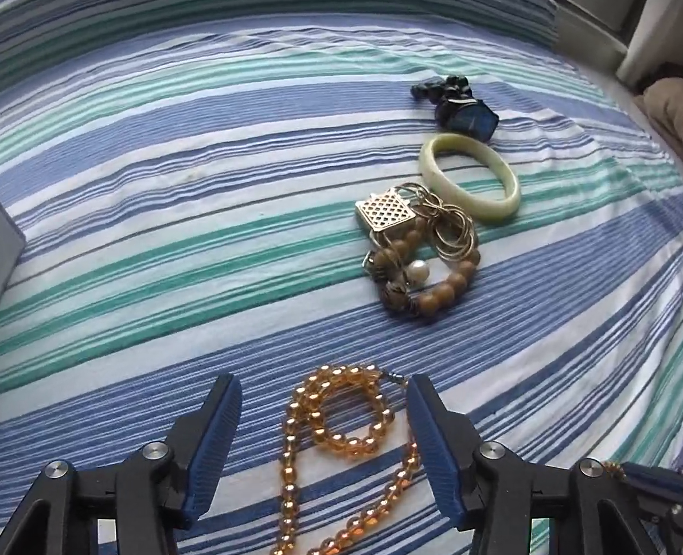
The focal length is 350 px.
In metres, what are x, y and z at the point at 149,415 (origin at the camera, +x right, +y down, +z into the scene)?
(-0.079, 0.057, 0.124)

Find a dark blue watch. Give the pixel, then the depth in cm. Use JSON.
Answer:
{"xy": [469, 118], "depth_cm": 23.9}

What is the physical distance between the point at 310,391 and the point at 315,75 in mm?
266

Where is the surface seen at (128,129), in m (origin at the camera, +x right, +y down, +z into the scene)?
(-0.154, -0.110, 0.209)

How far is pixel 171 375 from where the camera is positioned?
13.5 cm

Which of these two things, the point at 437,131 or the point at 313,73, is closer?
the point at 437,131

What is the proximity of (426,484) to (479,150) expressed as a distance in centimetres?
22.8

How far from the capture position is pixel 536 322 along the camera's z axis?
0.18m

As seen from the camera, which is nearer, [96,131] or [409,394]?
[409,394]

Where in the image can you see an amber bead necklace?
[291, 484]

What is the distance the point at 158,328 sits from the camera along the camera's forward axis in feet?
0.47

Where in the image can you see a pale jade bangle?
(469, 180)

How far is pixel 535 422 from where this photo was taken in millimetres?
150

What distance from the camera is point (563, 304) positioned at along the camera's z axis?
192 mm

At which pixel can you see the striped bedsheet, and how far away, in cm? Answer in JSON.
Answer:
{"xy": [152, 197], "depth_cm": 18.1}

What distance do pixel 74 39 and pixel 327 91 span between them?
0.34 metres

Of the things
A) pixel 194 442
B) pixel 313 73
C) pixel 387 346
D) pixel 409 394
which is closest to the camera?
pixel 194 442

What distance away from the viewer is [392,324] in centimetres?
16.6

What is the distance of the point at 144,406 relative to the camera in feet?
0.41

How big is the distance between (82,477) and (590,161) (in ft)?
1.46

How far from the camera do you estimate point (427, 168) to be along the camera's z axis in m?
0.22
